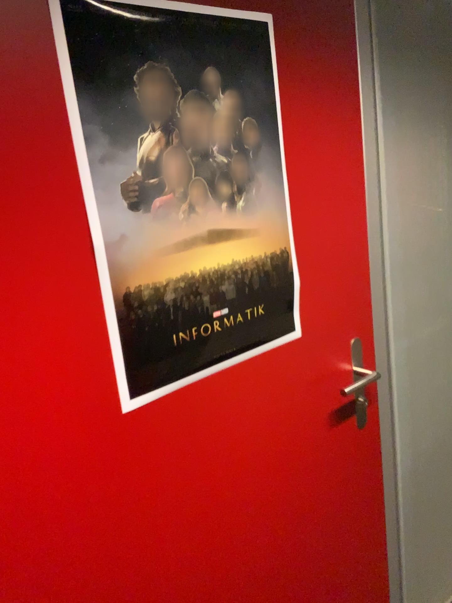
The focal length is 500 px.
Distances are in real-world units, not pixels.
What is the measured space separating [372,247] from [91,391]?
2.43ft

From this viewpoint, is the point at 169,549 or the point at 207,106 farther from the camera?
the point at 169,549

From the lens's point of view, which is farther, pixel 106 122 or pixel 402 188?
pixel 402 188

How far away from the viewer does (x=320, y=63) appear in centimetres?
104

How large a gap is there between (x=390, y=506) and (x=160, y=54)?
127cm

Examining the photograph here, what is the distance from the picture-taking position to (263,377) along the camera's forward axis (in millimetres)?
1017

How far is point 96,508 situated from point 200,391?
0.84 feet

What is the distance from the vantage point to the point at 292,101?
1.00 metres

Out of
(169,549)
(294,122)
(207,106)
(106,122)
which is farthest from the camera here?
(294,122)

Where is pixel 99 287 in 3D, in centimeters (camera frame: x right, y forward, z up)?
(-19, 76, 1)

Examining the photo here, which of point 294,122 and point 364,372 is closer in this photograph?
point 294,122

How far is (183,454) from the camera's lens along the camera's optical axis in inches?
35.7

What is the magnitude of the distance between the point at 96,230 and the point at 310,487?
2.56 feet

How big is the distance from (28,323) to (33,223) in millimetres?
136

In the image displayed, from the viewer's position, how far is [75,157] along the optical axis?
72 cm

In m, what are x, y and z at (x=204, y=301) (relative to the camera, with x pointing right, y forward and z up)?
(-0.04, 0.89, -0.01)

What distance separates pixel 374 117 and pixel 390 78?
0.13 meters

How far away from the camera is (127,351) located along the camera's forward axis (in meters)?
0.79

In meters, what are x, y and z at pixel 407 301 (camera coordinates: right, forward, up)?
(0.50, 1.39, -0.02)

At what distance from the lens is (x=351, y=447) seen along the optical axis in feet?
4.11

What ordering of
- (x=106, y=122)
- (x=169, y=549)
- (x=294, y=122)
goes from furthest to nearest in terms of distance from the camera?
(x=294, y=122), (x=169, y=549), (x=106, y=122)

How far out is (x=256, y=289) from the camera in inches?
38.0

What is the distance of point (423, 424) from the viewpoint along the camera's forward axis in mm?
1473
